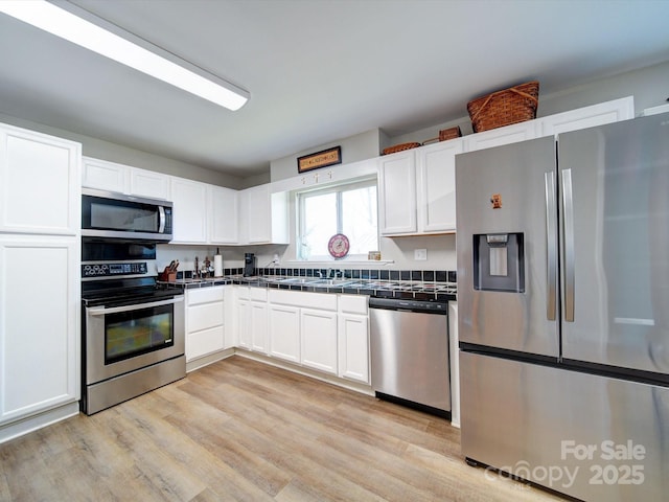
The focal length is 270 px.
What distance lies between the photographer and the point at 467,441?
1.54 meters

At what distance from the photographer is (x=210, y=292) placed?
3.05 m

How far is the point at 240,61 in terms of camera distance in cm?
174

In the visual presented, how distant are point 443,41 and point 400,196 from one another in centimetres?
113

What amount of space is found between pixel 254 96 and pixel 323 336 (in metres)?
2.12

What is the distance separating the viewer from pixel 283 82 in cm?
196

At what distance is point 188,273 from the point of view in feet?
11.5

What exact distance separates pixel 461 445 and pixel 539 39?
244 centimetres

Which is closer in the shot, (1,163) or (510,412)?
(510,412)

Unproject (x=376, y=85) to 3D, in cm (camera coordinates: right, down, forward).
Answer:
(32, -126, 204)

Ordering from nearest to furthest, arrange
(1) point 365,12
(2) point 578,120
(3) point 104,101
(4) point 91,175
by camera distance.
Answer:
(1) point 365,12
(2) point 578,120
(3) point 104,101
(4) point 91,175

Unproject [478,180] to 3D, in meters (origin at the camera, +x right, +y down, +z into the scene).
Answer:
(0.82, -0.40, 1.54)

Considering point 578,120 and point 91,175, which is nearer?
point 578,120

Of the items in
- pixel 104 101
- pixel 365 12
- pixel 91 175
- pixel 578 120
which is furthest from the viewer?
pixel 91 175

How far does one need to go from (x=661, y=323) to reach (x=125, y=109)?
3.64 m

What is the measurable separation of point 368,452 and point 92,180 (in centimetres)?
325

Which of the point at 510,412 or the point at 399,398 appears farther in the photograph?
the point at 399,398

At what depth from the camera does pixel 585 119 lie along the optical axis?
5.75ft

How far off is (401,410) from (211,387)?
67.7 inches

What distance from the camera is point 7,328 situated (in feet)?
5.92

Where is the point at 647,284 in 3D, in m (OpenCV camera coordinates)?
(1.34, 0.15, 1.15)

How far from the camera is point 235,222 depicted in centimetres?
379

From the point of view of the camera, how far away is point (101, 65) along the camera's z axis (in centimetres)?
173
